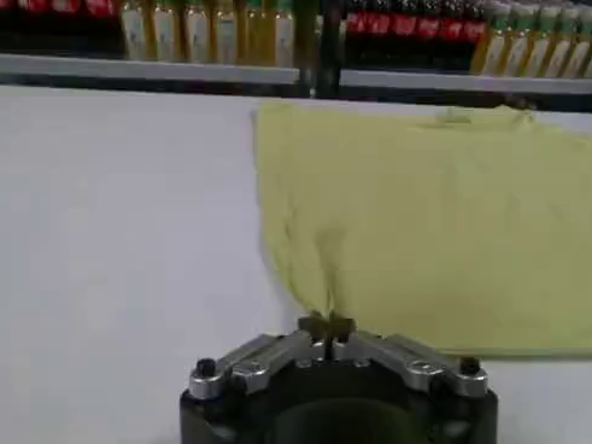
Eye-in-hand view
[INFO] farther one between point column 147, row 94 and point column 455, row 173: point column 147, row 94
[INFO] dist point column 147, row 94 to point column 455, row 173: 43 cm
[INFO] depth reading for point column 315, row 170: 41 cm
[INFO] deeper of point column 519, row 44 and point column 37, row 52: point column 519, row 44
